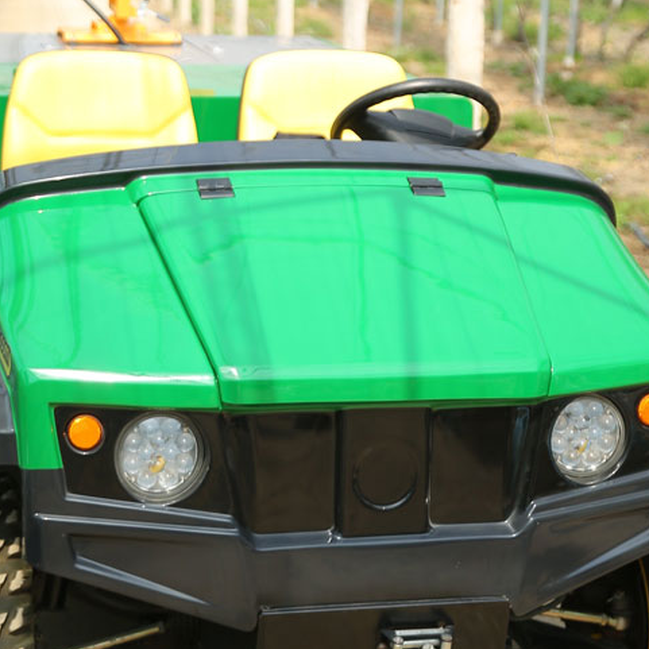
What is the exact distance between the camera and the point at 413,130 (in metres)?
3.65

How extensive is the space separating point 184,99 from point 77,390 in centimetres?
175

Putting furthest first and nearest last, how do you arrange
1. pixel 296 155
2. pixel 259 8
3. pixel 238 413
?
pixel 259 8 → pixel 296 155 → pixel 238 413

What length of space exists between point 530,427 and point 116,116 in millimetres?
1855

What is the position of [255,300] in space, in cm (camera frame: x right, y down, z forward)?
(-12, -4, 269)

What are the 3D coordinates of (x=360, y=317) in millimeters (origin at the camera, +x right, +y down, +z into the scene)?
(64, -12, 2684)

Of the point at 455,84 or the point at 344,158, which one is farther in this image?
the point at 455,84

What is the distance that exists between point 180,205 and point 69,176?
0.24 metres

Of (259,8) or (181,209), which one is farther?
(259,8)

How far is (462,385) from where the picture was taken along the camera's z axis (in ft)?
8.45

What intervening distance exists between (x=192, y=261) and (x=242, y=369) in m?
0.33

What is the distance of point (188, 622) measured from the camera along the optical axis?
2.90 metres

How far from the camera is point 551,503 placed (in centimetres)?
268

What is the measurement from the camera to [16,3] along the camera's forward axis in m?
23.4

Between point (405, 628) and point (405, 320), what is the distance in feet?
1.76

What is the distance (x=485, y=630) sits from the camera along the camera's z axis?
2.69m

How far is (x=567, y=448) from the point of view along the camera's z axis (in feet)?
8.92

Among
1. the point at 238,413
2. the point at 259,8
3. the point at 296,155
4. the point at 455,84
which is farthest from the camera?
the point at 259,8

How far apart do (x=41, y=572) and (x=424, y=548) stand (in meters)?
0.74

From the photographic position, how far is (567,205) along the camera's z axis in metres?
3.12

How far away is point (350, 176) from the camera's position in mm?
3017

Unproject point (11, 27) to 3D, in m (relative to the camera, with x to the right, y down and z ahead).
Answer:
(-4.03, -3.82, 19.60)

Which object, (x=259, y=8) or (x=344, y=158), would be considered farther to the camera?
(x=259, y=8)
